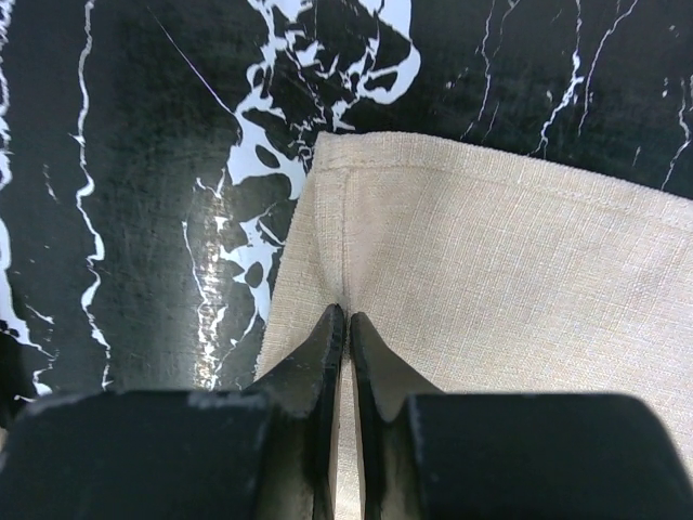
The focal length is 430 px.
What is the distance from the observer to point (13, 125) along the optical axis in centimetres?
14.3

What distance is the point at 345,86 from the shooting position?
13.8 centimetres

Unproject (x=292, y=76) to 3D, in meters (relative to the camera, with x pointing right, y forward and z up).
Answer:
(-0.019, 0.137, 0.061)

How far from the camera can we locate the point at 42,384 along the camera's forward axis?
6.79 inches

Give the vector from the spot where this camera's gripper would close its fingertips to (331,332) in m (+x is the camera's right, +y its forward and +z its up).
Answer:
(-0.003, -0.032, 0.001)

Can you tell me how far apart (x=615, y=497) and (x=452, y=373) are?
0.451ft

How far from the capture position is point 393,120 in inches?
5.55

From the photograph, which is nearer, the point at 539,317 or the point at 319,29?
the point at 319,29

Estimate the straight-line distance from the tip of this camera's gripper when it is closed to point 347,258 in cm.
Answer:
2.2

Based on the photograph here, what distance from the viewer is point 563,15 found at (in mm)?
131

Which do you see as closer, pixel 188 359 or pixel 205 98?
pixel 205 98

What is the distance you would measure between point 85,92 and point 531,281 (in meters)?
0.167

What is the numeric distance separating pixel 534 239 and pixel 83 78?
16.2 cm

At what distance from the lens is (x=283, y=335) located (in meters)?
0.161

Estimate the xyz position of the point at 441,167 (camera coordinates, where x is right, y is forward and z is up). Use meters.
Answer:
(0.030, 0.142, 0.033)

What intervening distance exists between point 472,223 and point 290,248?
6.4 centimetres

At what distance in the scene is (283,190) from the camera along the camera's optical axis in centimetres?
14.8

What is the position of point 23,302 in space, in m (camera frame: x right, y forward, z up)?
(-0.127, 0.162, -0.015)

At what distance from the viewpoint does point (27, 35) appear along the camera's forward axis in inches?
5.33

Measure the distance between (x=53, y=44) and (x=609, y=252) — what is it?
200 mm

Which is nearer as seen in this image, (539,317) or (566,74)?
(566,74)

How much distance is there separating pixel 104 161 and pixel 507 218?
141 mm

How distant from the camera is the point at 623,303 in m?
0.154

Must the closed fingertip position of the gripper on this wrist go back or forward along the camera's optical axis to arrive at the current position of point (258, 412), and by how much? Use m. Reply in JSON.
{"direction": "back", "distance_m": 0.116}

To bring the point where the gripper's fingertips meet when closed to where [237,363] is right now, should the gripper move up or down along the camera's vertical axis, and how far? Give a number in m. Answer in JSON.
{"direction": "down", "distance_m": 0.020}
